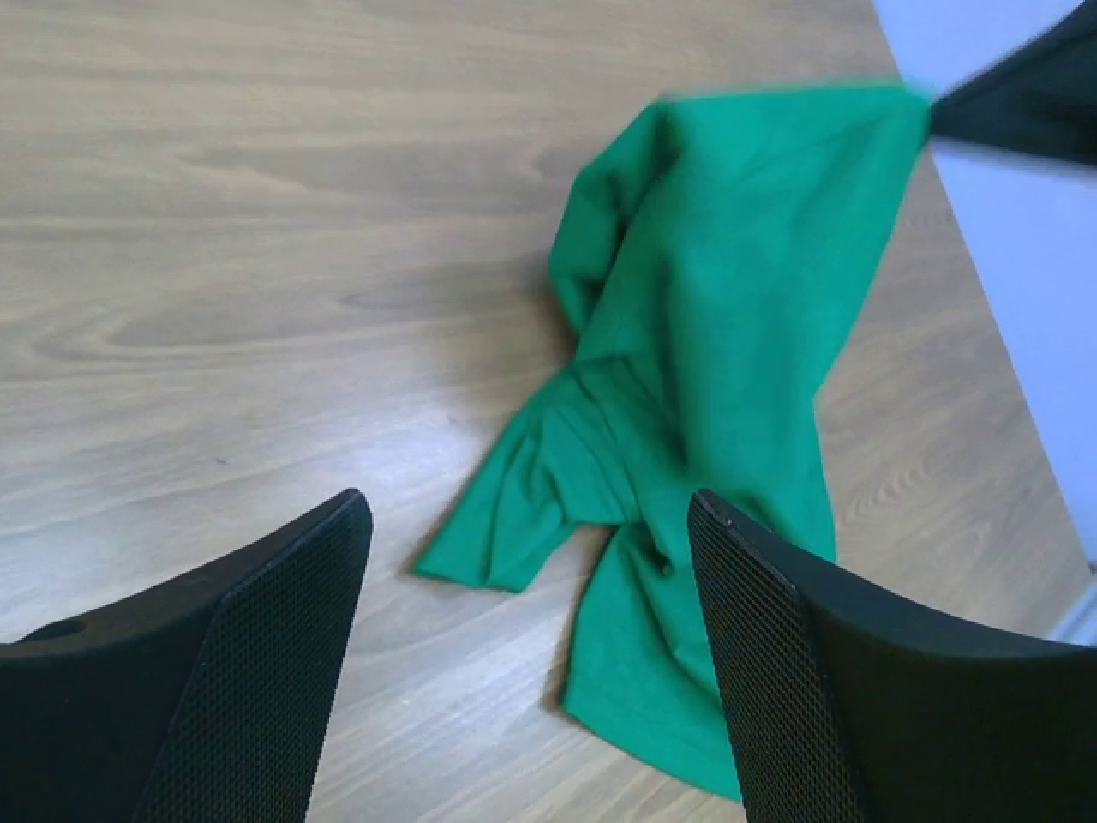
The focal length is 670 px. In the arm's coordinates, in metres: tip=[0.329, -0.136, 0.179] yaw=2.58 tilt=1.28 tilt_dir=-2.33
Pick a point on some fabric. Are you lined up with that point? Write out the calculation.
Fabric: pixel (722, 240)
Going straight down, the gripper lands at: (330, 568)
Gap right in the picture ≈ 0.123 m
Gap up in the picture ≈ 0.135 m
Picture right, in the arm's axes = (cos(yaw), sin(yaw)) = (cos(2.58), sin(2.58)) = (-0.846, 0.533)
Picture up, in the arm's axes = (-sin(yaw), cos(yaw)) = (-0.533, -0.846)
Move = gap right × picture right + gap up × picture up = 0.123 × (-0.846, 0.533) + 0.135 × (-0.533, -0.846) = (-0.176, -0.049) m
Target = tip + move = (0.329, -0.136) + (-0.176, -0.049) = (0.153, -0.185) m
Distance to move = √((-0.176)² + (-0.049)²) = 0.183 m
Lined up (within 0.02 m)? 0.183 ≥ 0.02, so no
